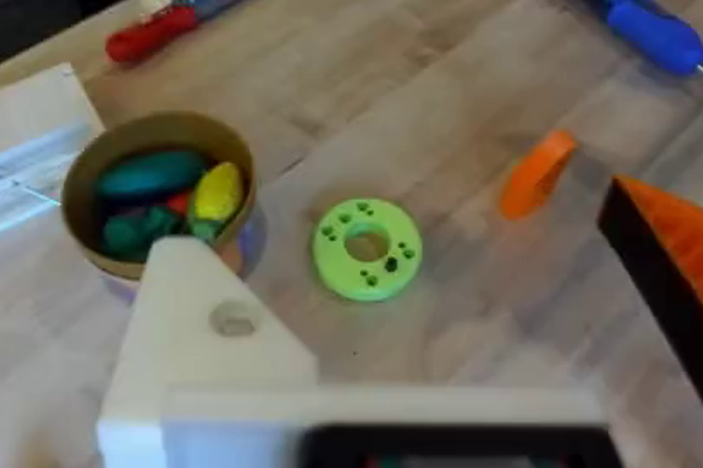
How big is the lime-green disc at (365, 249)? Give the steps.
Actual span ≈ 8.8 cm
Endpoints: (312, 249), (421, 249)
Span in pixels = 421 - 312 = 109 px
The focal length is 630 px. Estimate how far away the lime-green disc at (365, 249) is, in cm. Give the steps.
Depth = focal length · actual span / span in pixels = 630 · 8.8 / 109 = 50.9 cm
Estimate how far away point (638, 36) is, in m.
0.643
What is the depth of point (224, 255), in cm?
44.7
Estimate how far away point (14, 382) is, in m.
0.468
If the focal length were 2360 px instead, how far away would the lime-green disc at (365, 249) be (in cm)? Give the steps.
Depth = focal length · actual span / span in pixels = 2360 · 8.8 / 109 = 190.5 cm
